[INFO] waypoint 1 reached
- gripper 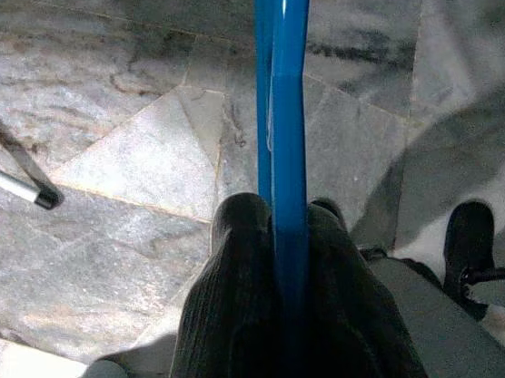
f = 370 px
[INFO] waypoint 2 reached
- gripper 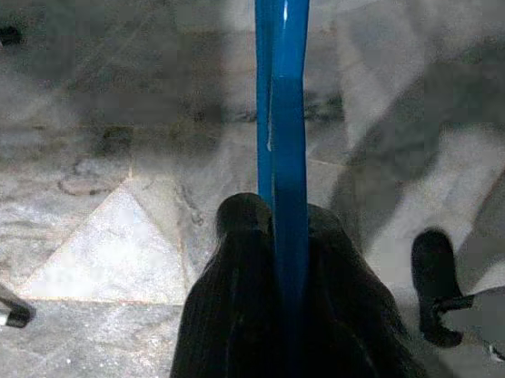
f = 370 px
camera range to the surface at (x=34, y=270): 25.2 inches
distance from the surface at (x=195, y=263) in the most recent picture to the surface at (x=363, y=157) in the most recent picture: 13.5 inches
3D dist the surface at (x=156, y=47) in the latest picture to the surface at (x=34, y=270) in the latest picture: 17.5 inches
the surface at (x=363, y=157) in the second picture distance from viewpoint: 25.2 inches
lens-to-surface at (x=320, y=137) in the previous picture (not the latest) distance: 24.2 inches
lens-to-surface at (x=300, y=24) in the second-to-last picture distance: 2.9 inches
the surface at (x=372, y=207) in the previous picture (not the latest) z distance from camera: 24.2 inches
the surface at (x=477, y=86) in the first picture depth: 23.7 inches
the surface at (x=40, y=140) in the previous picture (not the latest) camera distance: 25.6 inches
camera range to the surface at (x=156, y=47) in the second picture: 25.4 inches
